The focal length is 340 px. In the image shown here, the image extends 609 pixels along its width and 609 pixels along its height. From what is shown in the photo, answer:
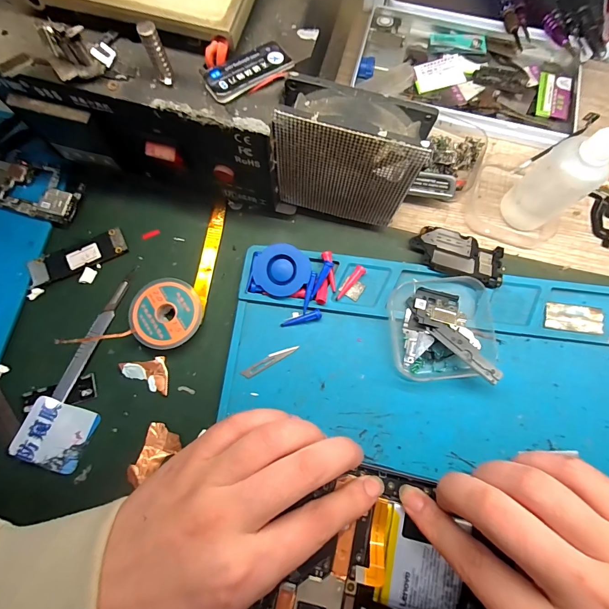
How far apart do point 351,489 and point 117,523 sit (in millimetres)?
118

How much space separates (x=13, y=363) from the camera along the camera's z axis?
8.84 inches

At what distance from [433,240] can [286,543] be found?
0.662 ft

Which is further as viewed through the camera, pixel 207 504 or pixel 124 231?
pixel 124 231

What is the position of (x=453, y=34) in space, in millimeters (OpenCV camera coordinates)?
(128, -232, 284)

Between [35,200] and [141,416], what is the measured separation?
17.3 centimetres

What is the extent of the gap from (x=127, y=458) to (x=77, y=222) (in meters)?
0.166

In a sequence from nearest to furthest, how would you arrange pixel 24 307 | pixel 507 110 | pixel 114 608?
1. pixel 114 608
2. pixel 24 307
3. pixel 507 110

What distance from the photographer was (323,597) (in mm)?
186

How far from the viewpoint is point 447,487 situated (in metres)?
0.172

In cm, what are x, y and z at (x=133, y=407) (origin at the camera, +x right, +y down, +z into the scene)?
(-10.9, 6.6, 21.9)

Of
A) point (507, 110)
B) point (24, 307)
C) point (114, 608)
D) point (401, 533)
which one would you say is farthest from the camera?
point (507, 110)

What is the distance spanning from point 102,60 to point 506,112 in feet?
0.929

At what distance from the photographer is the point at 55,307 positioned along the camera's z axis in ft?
0.769

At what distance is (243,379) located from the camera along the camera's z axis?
220 millimetres

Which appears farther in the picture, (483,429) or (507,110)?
(507,110)

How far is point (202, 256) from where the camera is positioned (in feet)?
0.787

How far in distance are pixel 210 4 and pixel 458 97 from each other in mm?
204

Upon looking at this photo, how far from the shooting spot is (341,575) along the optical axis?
18.9cm

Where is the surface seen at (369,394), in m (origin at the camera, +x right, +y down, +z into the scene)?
(0.042, 0.058, 0.219)

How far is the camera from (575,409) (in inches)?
8.46

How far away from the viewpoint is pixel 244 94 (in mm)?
169

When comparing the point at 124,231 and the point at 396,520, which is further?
the point at 124,231
